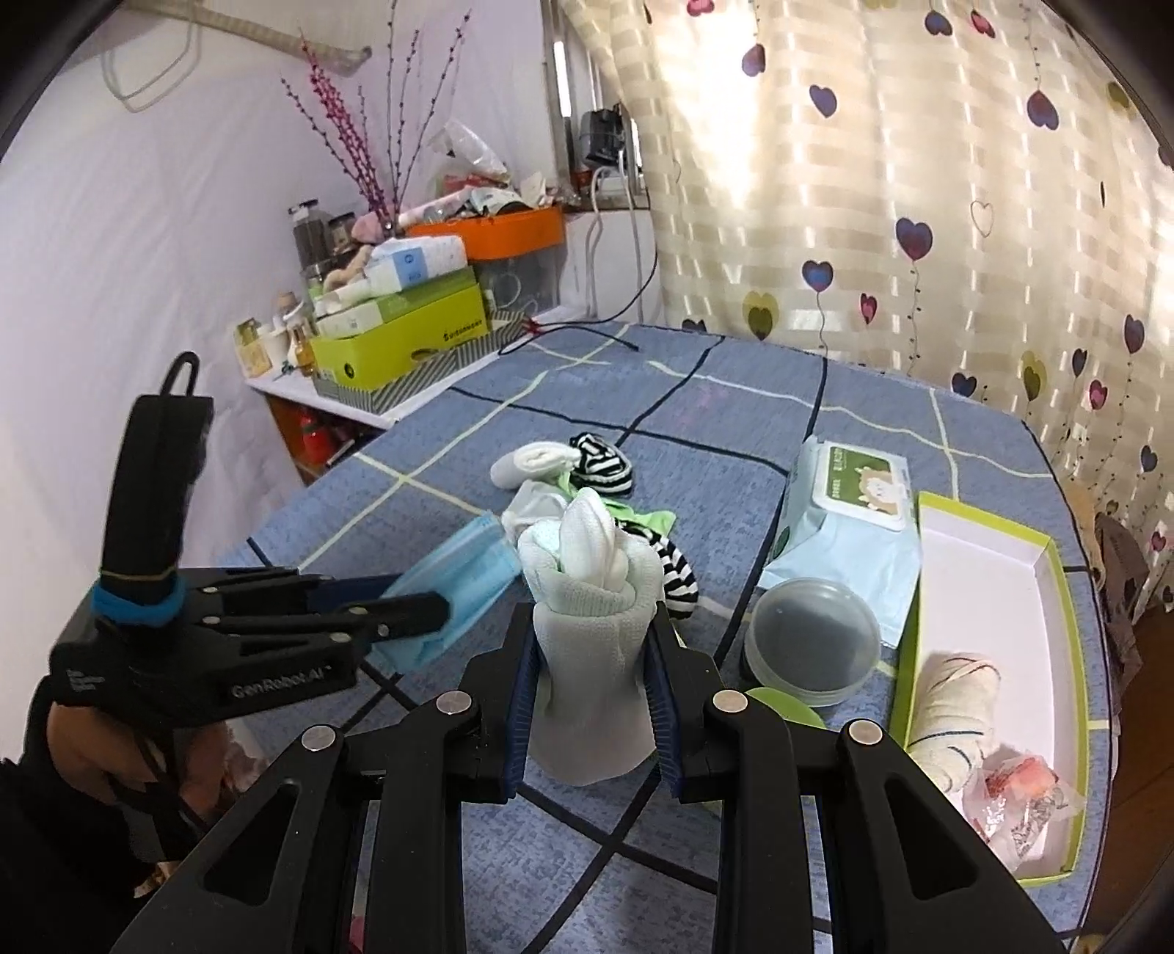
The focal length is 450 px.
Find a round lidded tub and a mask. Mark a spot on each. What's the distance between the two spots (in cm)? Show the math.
Round lidded tub: pixel (811, 639), depth ≈ 19.1 cm
Mask: pixel (456, 580), depth ≈ 20.7 cm
Difference across the image ≈ 17.3 cm
Depth difference = 20.7 - 19.1 = 1.6 cm
Straight-line distance = sqrt(difference across the image^2 + depth difference^2) = sqrt(17.3^2 + 1.6^2) = 17.4 cm
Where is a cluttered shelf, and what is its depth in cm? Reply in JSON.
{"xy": [397, 346], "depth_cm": 60.5}
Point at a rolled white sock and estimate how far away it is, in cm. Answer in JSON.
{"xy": [591, 588], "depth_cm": 10.8}
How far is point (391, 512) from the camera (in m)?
0.384
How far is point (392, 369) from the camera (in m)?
0.611
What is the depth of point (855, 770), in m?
0.055
